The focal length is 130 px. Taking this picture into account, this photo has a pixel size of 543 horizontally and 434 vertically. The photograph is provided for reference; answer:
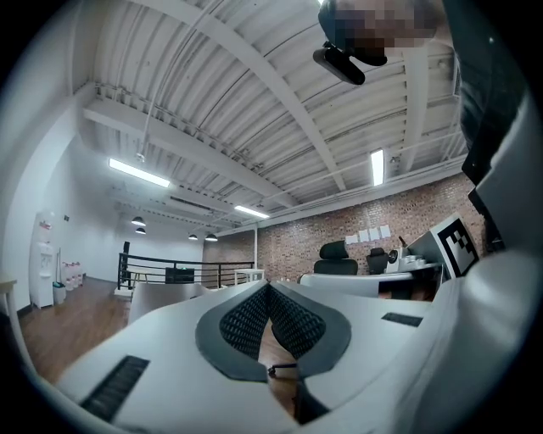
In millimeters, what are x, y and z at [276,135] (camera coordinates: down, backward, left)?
(-1304, -1949, -133)

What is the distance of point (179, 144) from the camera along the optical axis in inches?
63.79

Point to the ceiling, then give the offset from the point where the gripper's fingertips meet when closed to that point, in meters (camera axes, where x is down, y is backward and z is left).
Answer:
(254, 101), offset (-1.554, -1.280, 0.197)

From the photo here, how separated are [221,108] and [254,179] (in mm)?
1627

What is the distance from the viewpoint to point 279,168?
9.167 feet

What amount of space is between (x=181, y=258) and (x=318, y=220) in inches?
256.78

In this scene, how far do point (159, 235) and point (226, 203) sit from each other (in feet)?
13.184

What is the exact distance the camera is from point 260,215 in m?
3.902

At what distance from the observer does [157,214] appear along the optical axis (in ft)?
16.234

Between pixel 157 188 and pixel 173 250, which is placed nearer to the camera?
pixel 157 188

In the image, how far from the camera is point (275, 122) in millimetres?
1718

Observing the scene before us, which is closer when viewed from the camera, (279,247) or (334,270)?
(334,270)

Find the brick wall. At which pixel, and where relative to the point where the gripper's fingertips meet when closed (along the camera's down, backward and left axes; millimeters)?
(339,233), offset (540, -3243, -2036)

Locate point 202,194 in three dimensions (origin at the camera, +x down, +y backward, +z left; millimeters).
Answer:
(-575, -3740, 2066)

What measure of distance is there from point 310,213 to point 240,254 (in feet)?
12.055

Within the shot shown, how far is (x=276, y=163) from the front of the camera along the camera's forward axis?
8.648 feet

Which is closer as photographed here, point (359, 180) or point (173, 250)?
point (359, 180)

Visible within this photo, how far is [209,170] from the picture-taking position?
2.727 metres

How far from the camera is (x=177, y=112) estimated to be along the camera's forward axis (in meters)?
1.351
